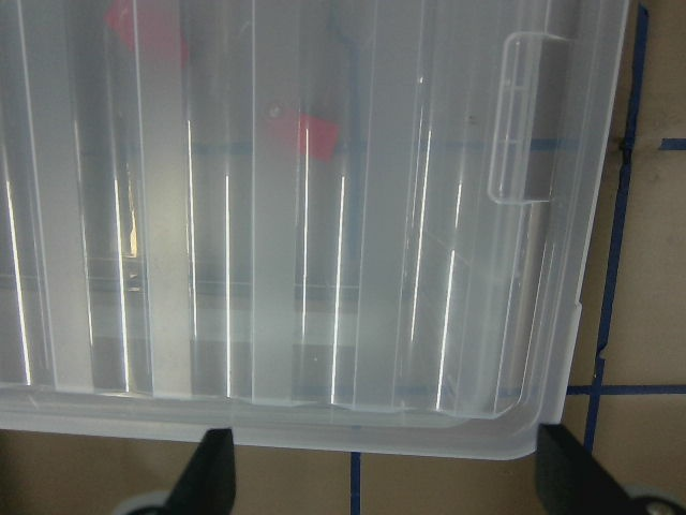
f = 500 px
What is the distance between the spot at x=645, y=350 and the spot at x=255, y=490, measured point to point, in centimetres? ~42.3 cm.
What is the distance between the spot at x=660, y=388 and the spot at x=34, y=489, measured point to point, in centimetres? ~66.0 cm.
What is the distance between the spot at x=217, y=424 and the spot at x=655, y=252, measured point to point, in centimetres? ~41.0 cm.
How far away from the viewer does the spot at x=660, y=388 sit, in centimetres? ~49.2 cm.
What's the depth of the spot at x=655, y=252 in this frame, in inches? ~18.0 in.
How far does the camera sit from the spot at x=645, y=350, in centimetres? ~48.2 cm.
